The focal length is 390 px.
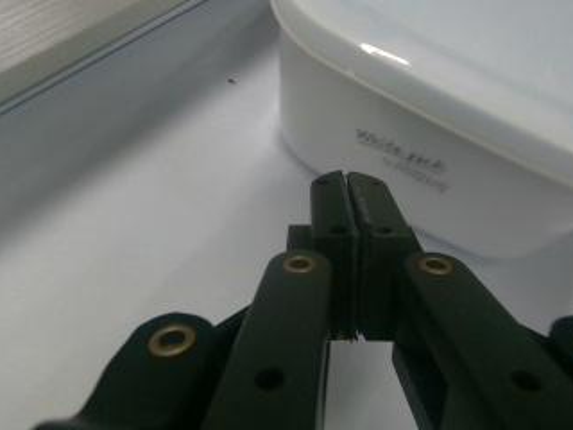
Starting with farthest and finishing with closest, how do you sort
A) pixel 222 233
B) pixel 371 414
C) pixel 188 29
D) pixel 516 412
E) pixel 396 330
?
1. pixel 188 29
2. pixel 222 233
3. pixel 371 414
4. pixel 396 330
5. pixel 516 412

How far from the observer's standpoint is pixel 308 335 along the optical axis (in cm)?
6.0

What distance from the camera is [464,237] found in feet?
0.422

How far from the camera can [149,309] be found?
11.9 cm

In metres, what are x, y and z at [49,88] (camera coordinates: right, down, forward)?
(-0.089, -0.048, 0.154)

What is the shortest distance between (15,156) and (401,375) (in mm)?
142

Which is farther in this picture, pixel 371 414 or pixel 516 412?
pixel 371 414

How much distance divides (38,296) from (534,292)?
158mm

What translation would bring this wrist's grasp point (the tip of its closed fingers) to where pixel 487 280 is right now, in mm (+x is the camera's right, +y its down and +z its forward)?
(51, 21, 19)

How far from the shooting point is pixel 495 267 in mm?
131

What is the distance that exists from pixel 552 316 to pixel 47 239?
0.547 feet

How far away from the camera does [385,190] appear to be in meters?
0.105

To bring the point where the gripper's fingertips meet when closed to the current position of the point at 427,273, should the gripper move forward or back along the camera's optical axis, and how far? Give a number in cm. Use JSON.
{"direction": "back", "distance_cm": 3.8}

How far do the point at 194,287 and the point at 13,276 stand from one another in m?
0.053

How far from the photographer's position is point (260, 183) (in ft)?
0.464

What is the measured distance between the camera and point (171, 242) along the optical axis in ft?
0.424

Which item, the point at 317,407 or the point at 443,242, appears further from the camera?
the point at 443,242

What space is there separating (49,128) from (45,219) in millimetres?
37

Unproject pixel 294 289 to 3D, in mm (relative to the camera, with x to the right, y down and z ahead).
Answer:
(2, 14, 71)

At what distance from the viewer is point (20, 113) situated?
0.148 metres

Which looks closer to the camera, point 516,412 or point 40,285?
point 516,412

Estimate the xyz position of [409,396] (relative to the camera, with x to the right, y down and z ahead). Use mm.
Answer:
(24, 36, 75)

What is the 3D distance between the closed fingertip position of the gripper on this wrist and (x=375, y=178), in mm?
15

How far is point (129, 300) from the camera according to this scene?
120 mm

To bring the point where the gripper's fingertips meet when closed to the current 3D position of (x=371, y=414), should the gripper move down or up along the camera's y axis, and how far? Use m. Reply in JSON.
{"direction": "down", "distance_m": 0.055}

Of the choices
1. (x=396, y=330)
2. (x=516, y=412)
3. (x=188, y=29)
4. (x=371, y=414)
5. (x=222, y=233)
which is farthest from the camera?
(x=188, y=29)

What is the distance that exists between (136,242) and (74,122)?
0.056 m
